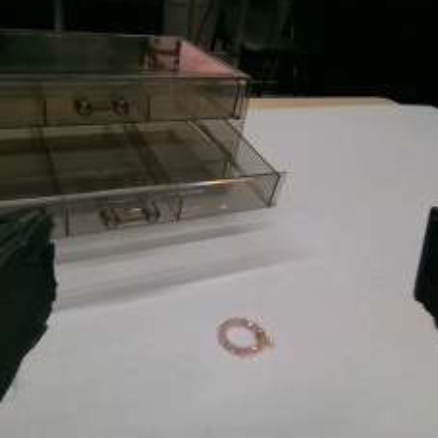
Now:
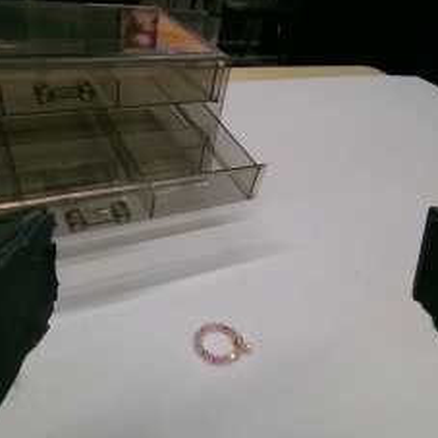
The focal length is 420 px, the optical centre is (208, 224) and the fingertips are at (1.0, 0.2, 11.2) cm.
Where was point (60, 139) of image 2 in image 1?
[95, 150]
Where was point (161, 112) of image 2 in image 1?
[184, 133]
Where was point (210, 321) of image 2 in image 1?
[234, 316]
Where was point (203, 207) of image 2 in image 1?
[226, 212]
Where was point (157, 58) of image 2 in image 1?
[184, 77]
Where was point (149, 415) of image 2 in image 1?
[175, 398]
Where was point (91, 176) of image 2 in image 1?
[121, 184]
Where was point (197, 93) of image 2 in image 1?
[220, 111]
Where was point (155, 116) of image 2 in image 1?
[178, 137]
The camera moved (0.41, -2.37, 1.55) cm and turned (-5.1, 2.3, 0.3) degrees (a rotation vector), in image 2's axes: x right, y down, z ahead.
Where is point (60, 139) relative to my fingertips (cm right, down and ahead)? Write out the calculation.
Same point in image 1: (95, 150)
Lens distortion: small
With the camera's turn undone = (95, 150) rotated by (5.1, -2.3, -0.3) degrees = (74, 110)
Disparity in y = 110 − 139 = -29 px
Pixels from centre = 110 − 224 = -114 px
Depth = (focal length × move down − pixels from centre × move ahead) ÷ disparity = (420 × (-2.37) − (-114) × 1.55) ÷ (-29) = (-995.4 − (-176.7)) ÷ (-29) = -818.7 ÷ (-29) = 28.2 cm
Right of the camera = (x − centre x) × depth ÷ focal length = (60 − 208) × 28.2 ÷ 420 = -9.9 cm
Down from the camera = (y − centre y) × depth ÷ focal length = (139 − 224) × 28.2 ÷ 420 = -5.7 cm
Offset = (right, down, depth) − fingertips = (-9.9, -5.7, 28.2) − (1.0, 0.2, 11.2) = (-10.9, -5.9, 17.0) cm
Between the fingers? no
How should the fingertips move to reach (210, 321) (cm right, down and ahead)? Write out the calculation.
Same point in image 1: (234, 316)
Lens distortion: small
With the camera's turn undone = (234, 316) rotated by (5.1, -2.3, -0.3) degrees = (217, 277)
Disparity in y = 277 − 321 = -44 px
Pixels from centre = 277 − 224 = 53 px
Depth = (focal length × move down − pixels from centre × move ahead) ÷ disparity = (420 × (-2.37) − 53 × 1.55) ÷ (-44) = (-995.4 − 82.15) ÷ (-44) = -1077.55 ÷ (-44) = 24.5 cm
Right of the camera = (x − centre x) × depth ÷ focal length = (210 − 208) × 24.5 ÷ 420 = 0.1 cm
Down from the camera = (y − centre y) × depth ÷ focal length = (321 − 224) × 24.5 ÷ 420 = 5.7 cm
Offset = (right, down, depth) − fingertips = (0.1, 5.7, 24.5) − (1.0, 0.2, 11.2) = (-0.9, 5.5, 13.3) cm
Between the fingers? no
